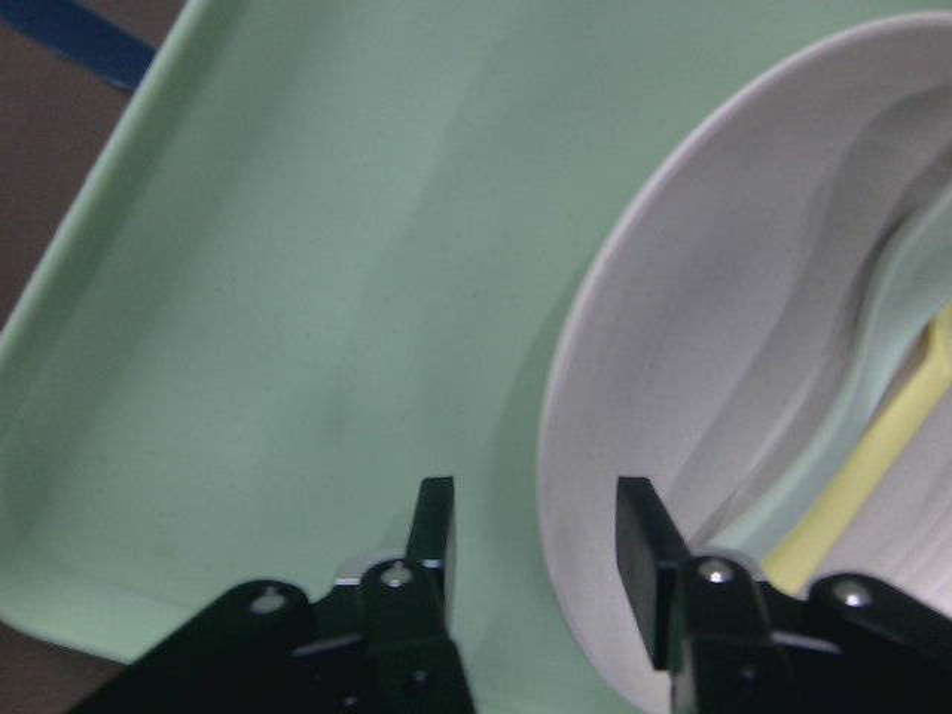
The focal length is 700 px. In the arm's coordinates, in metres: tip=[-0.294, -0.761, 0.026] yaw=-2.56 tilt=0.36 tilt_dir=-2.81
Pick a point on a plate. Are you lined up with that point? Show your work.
Plate: pixel (702, 356)
Where the gripper would land: (530, 513)
Gap right in the image ~ 0.054 m
Gap up in the image ~ 0.029 m
Image right, in the arm's axes = (cos(yaw), sin(yaw)) = (cos(-2.56), sin(-2.56)) = (-0.836, -0.549)
Image up, in the arm's axes = (-sin(yaw), cos(yaw)) = (0.549, -0.836)
Move = gap right * image right + gap up * image up = 0.054 * (-0.836, -0.549) + 0.029 * (0.549, -0.836) = (-0.029, -0.054) m
New position = tip + move = (-0.294, -0.761) + (-0.029, -0.054) = (-0.323, -0.815) m
Distance to move = sqrt((-0.029)**2 + (-0.054)**2) = 0.061 m
Lined up (within 0.02 m)? 0.061 >= 0.02, so no
